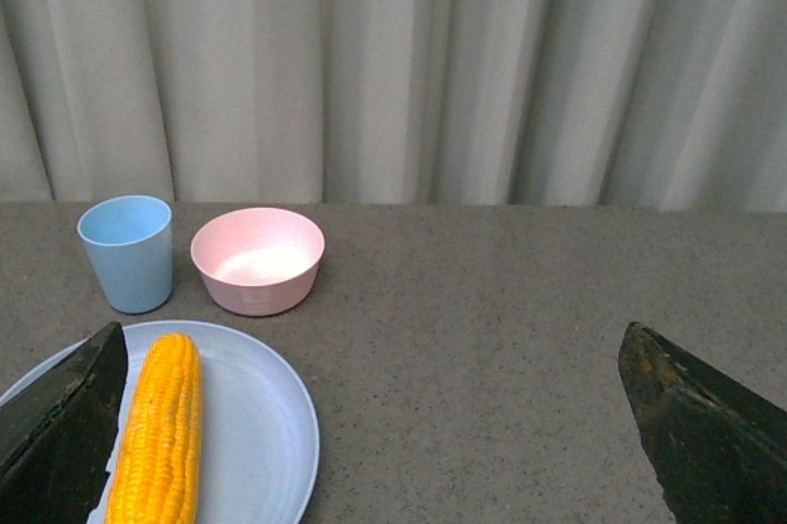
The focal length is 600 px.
Query: Camera view: the corn at (157, 443) left or right of the gripper?
A: right B: left
Result: B
Query: remaining end effector advance to the corn at (157, 443)?
A: 157 mm B: 286 mm
Result: A
Query: Up or down from the gripper's aim in the wrist cam: how far to the corn at (157, 443)?
A: 229 mm up B: 229 mm down
Result: B
